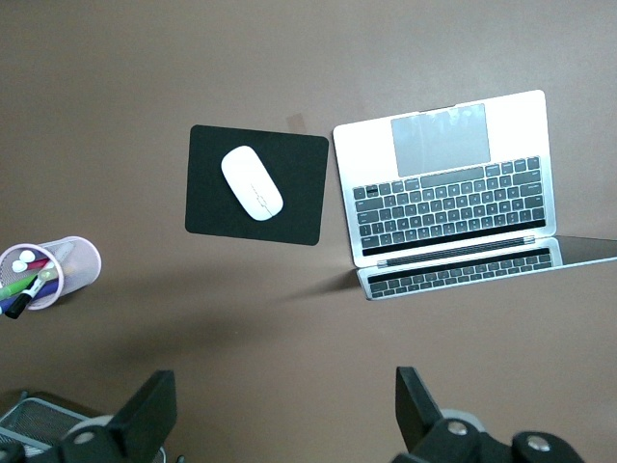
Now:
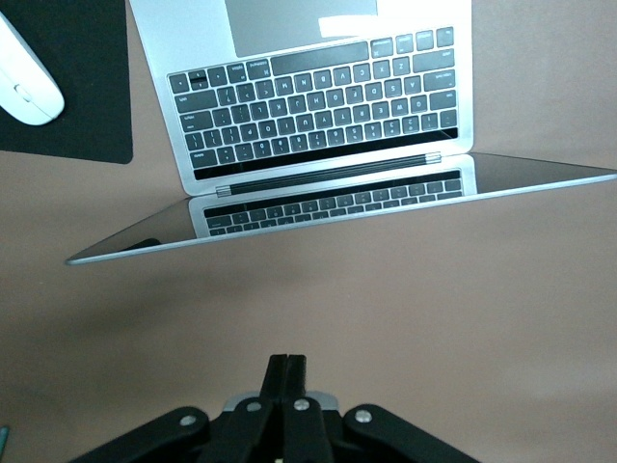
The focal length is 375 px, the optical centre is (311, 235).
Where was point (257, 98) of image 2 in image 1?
[410, 202]
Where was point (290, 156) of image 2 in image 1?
[430, 240]
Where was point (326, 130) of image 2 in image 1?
[455, 222]
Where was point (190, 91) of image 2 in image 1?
[366, 198]
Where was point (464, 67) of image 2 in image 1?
[546, 181]
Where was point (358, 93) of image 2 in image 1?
[477, 198]
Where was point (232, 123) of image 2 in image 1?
[392, 218]
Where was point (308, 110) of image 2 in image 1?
[443, 209]
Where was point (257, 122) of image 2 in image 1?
[409, 218]
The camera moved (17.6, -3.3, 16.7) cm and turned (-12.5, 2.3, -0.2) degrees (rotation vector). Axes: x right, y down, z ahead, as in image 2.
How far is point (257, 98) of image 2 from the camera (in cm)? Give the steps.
In image 1: (410, 202)
Lens distortion: small
Without the rotation = (410, 202) rotated by (12.5, -2.3, 0.2) degrees = (398, 118)
Shift in x = 398 - 257 = 141 px
Pixels from centre = 398 - 311 = 87 px
Depth = (focal length * move right - pixels from centre * move ahead) / shift = (375 * 17.6 - 87 * 16.7) / 141 = (6600 - 1452.9) / 141 = 5147.1 / 141 = 36.5 cm
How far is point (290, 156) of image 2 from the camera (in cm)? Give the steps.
In image 1: (430, 240)
Lens distortion: small
Without the rotation = (430, 240) rotated by (12.5, -2.3, 0.2) degrees = (416, 158)
Shift in x = 416 - 290 = 126 px
Pixels from centre = 416 - 311 = 105 px
Depth = (focal length * move right - pixels from centre * move ahead) / shift = (375 * 17.6 - 105 * 16.7) / 126 = (6600 - 1753.5) / 126 = 4846.5 / 126 = 38.5 cm
